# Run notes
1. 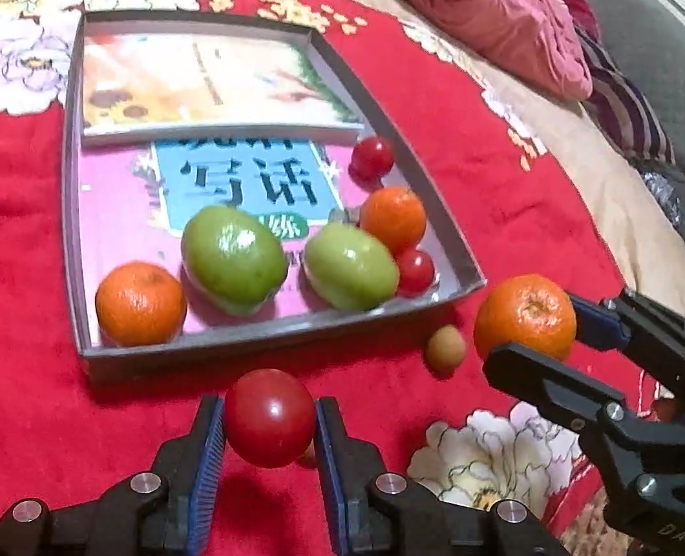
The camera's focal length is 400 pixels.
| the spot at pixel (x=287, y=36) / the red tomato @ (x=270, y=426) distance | 37 cm |
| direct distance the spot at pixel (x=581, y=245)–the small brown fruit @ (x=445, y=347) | 30 cm |
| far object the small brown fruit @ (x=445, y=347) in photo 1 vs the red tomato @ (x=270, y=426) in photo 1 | the small brown fruit |
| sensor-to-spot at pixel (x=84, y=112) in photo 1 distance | 19 cm |
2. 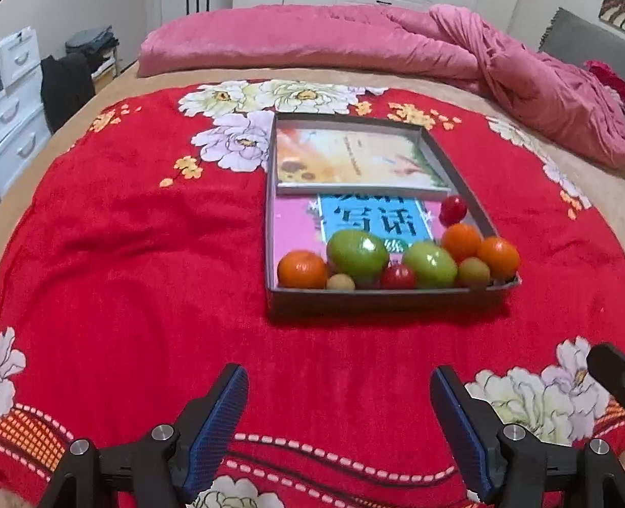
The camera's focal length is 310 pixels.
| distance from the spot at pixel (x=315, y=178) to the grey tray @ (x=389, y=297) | 17 cm |
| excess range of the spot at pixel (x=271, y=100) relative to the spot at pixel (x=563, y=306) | 23 cm |
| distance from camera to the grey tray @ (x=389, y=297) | 23 cm |
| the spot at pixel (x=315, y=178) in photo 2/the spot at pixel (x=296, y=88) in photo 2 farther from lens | the spot at pixel (x=296, y=88) in photo 2 |
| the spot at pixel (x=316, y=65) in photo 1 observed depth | 34 cm |
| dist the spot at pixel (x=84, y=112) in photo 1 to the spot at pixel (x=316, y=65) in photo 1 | 22 cm |
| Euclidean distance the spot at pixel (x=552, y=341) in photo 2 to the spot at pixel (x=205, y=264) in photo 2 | 34 cm |
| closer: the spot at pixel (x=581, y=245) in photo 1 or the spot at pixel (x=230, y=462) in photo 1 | the spot at pixel (x=230, y=462) in photo 1 |
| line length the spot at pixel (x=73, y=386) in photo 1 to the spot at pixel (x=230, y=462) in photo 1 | 8 cm |
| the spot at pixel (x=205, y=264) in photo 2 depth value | 27 cm |
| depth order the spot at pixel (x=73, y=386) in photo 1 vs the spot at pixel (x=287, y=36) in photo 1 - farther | the spot at pixel (x=287, y=36) in photo 1 |
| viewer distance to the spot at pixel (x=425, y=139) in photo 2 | 43 cm |
